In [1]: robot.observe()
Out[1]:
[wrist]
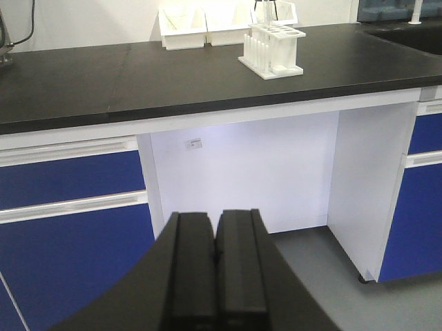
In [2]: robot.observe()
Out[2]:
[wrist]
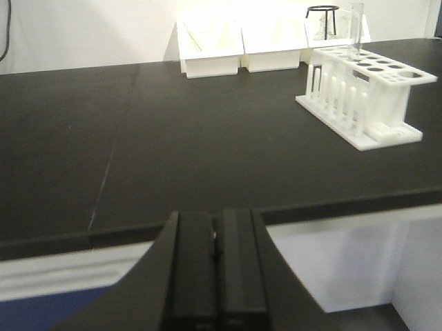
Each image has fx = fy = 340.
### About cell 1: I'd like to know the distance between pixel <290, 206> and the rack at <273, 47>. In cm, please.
Roughly 73.9 cm

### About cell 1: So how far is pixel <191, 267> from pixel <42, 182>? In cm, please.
Roughly 77.7 cm

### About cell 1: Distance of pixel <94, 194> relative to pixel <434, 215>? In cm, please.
Roughly 93.9 cm

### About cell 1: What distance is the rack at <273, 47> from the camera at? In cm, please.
Roughly 82.5 cm

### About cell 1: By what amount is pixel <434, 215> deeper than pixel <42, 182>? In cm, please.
Roughly 21.8 cm

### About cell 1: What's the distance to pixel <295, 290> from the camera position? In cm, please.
Roughly 7.7 cm

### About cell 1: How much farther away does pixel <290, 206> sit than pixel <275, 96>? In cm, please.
Roughly 63.3 cm

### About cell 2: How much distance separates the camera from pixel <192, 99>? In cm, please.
Roughly 72.6 cm

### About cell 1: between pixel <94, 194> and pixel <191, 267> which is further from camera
Pixel <94, 194>

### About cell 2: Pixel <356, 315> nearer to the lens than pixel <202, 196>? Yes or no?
No

